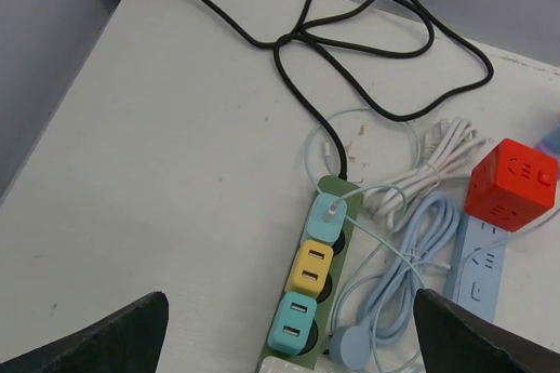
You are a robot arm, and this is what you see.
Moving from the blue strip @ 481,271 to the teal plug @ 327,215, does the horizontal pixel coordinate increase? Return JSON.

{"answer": "no"}

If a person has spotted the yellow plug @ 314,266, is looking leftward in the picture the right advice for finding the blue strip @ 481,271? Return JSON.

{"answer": "no"}

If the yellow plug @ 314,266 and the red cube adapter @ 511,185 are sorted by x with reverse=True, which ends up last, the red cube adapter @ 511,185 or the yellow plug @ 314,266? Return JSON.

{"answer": "the yellow plug"}

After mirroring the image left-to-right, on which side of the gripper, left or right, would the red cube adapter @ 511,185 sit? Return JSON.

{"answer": "left"}

